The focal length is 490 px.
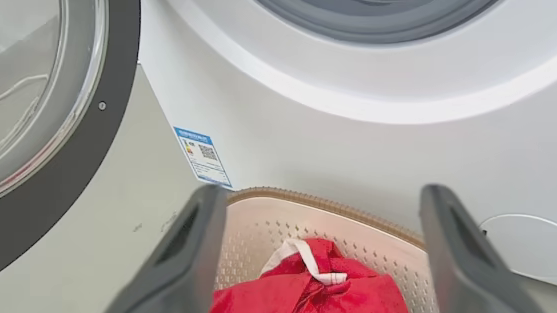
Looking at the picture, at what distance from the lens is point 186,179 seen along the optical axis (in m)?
0.854

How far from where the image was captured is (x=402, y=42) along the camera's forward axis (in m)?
0.450

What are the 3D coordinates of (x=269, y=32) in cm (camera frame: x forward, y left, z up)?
(52.5, 1.0, 13.0)

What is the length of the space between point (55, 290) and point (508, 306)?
775 millimetres

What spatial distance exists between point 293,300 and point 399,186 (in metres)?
0.176

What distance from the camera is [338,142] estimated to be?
0.560 metres

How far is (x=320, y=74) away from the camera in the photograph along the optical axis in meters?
0.525

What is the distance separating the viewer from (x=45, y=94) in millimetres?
459

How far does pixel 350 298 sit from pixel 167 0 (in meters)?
0.370

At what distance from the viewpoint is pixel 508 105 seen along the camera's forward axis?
0.412m

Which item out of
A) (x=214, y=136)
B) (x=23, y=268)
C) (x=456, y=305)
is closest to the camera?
(x=456, y=305)

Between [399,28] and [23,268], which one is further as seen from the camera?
[23,268]

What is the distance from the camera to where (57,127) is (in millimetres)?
452

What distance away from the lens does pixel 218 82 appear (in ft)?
1.948

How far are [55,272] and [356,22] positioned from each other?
0.595 m

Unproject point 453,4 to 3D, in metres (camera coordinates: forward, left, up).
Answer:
(0.398, -0.142, 0.124)

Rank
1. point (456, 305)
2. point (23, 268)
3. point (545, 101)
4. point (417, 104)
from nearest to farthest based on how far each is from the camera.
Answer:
point (456, 305) < point (545, 101) < point (417, 104) < point (23, 268)

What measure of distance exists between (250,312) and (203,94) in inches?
10.91

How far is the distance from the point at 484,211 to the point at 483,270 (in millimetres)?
470

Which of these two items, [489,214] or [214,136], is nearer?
[489,214]

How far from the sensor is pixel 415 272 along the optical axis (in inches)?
20.34

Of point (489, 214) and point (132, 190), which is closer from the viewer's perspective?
point (489, 214)

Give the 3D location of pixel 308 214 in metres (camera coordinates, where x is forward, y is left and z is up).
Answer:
(0.572, -0.034, -0.067)
